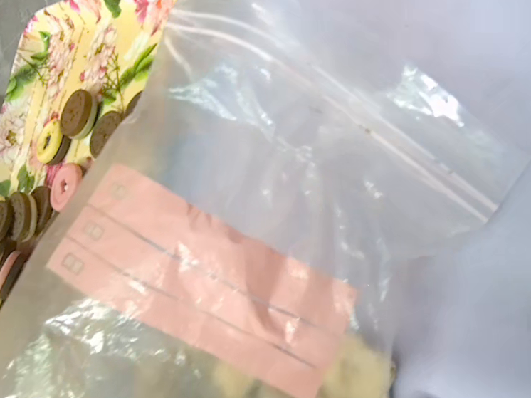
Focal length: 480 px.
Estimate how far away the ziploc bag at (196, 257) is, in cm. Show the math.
Actual size ≈ 11.3 cm
Edge pixels: (78, 190), (390, 367)
Size in the image = sqrt((390 - 78)^2 + (367 - 190)^2) = 359 px
Depth = focal length * actual size / size in the image = 480 * 11.3 / 359 = 15.1 cm
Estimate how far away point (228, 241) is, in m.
0.14
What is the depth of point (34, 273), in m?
0.14
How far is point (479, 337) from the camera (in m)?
0.15
